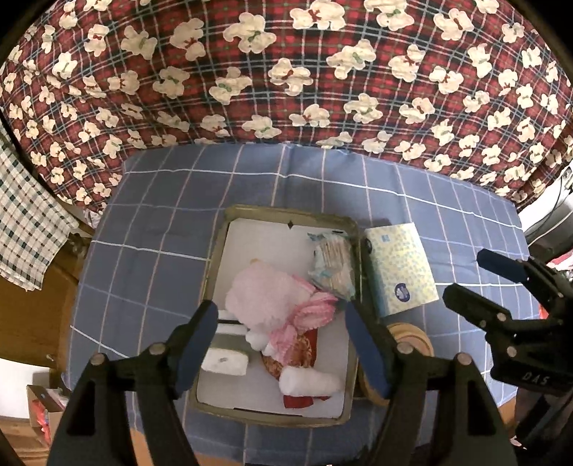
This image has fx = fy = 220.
Where along the depth axis is the spot at pixel 324,93, counting from the camera? 12.7 inches
How far from the camera would you say the spot at pixel 396,269 is? 10.8 inches
The spot at pixel 325,299 is how far from the camera? 9.1 inches
Measure how far the spot at pixel 396,269 and the spot at pixel 324,93 are from each other. 11.9 inches
Compute the norm of the vector from the spot at pixel 280,275 to the spot at pixel 174,347. 6.2 inches
